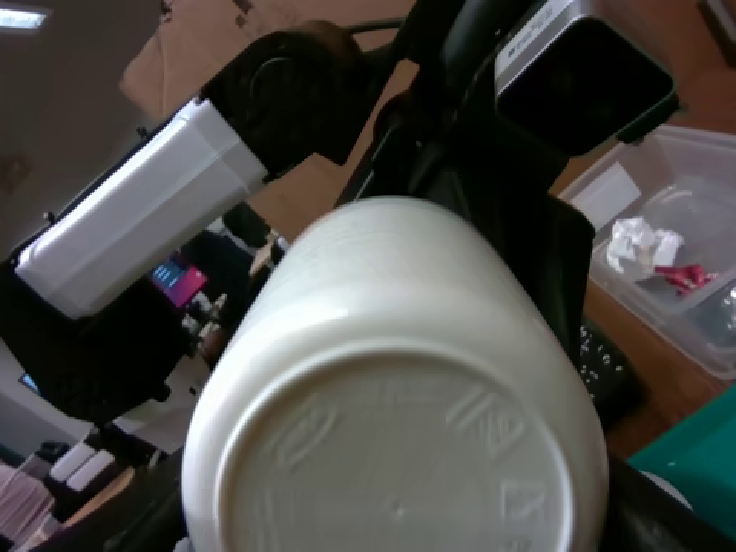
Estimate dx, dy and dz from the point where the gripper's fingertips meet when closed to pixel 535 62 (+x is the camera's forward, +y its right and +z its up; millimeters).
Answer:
(50, 45, 98)

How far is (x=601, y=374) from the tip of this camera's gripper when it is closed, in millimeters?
510

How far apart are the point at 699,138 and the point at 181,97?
2.516 ft

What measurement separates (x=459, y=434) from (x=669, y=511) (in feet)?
0.094

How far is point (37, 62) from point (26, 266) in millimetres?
4122

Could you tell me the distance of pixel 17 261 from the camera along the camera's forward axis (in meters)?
0.332

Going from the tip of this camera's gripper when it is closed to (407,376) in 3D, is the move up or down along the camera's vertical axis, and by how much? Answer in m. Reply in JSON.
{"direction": "up", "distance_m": 0.022}

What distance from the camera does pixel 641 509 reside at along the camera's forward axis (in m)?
0.063

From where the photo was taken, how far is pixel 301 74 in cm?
23.6

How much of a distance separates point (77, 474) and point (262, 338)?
79.61 inches

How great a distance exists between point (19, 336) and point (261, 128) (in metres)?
0.228

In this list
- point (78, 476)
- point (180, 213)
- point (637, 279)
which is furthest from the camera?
point (78, 476)

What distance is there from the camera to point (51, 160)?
3709mm

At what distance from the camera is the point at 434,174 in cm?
17.1

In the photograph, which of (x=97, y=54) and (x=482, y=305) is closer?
(x=482, y=305)

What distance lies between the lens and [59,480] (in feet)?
5.657

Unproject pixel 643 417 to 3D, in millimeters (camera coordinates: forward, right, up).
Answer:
(467, 266, -137)

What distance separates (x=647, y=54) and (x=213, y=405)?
14.9 cm

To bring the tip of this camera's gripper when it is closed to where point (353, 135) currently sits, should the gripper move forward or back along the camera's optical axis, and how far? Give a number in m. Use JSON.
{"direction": "forward", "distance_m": 0.150}

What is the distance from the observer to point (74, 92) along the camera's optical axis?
3.620 metres

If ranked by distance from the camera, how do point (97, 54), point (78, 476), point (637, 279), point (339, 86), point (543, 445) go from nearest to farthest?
point (543, 445) → point (339, 86) → point (637, 279) → point (78, 476) → point (97, 54)

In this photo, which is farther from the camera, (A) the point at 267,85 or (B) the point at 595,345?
(B) the point at 595,345

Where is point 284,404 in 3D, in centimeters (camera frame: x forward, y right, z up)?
(6.3, -1.0, -1.6)

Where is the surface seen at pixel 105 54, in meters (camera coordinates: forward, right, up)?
(3.581, -1.854, 1.568)

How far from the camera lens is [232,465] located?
0.213 ft

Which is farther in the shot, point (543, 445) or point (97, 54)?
point (97, 54)

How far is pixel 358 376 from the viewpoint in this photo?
62 millimetres
